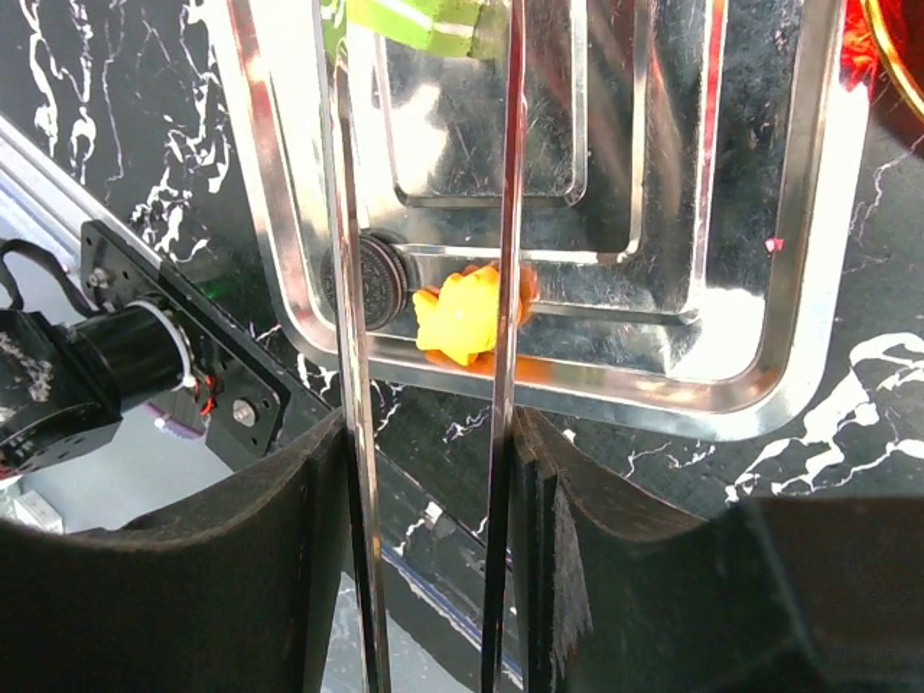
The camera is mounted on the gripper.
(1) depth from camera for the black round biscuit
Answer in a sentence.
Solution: I'd say 25.8 cm.
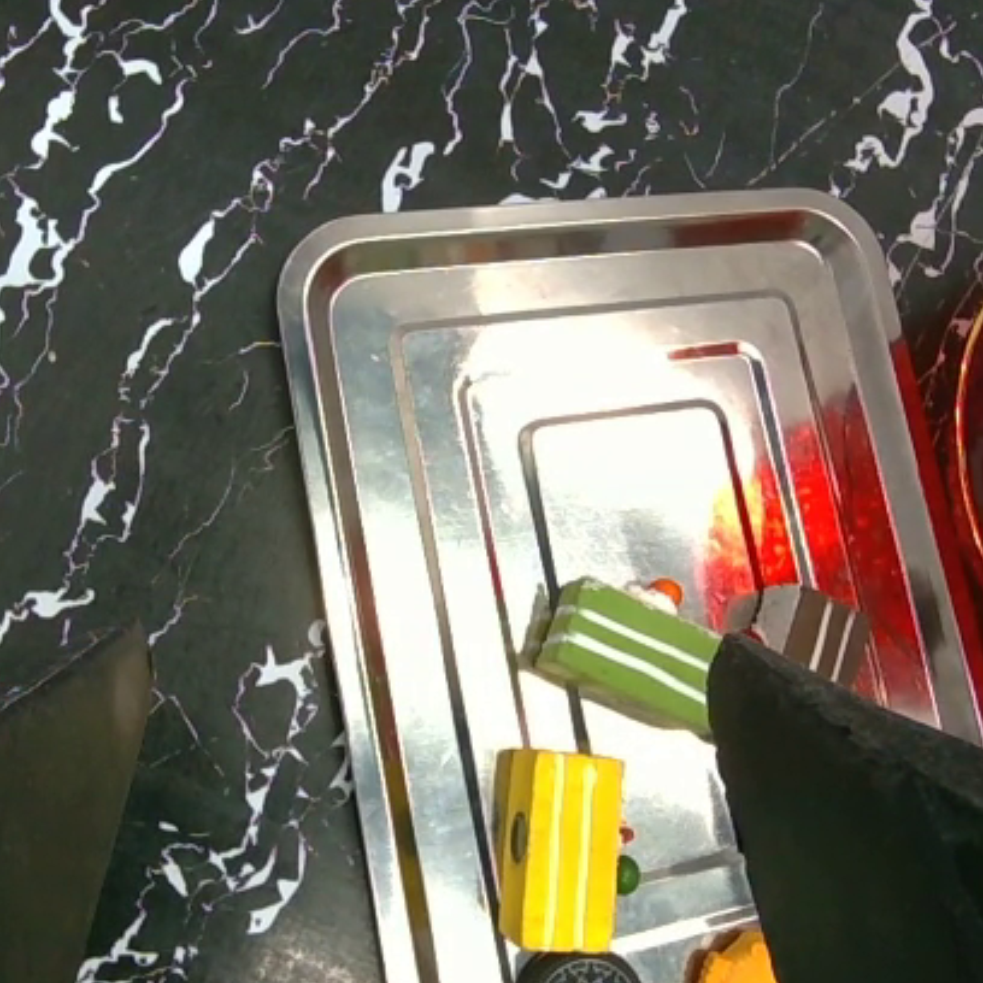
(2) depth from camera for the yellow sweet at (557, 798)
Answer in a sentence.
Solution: I'd say 31.6 cm.
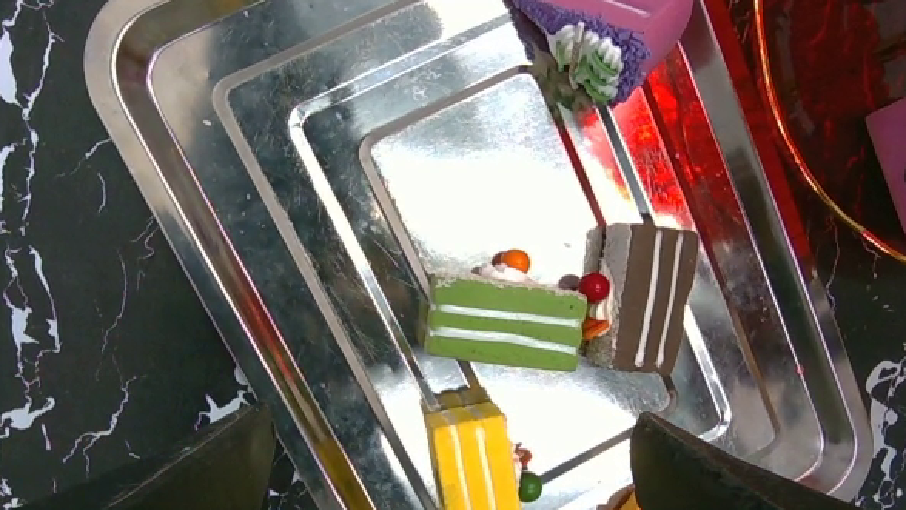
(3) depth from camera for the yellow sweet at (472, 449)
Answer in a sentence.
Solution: I'd say 25.3 cm.
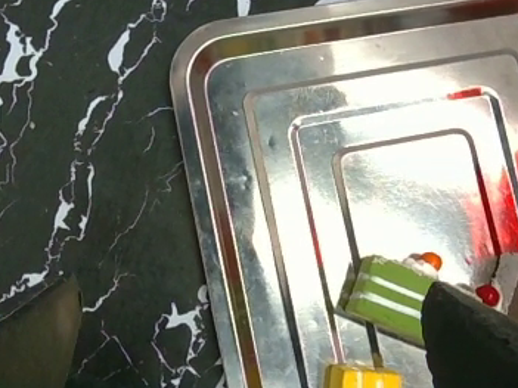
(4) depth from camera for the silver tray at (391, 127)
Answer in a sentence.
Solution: I'd say 34.6 cm.
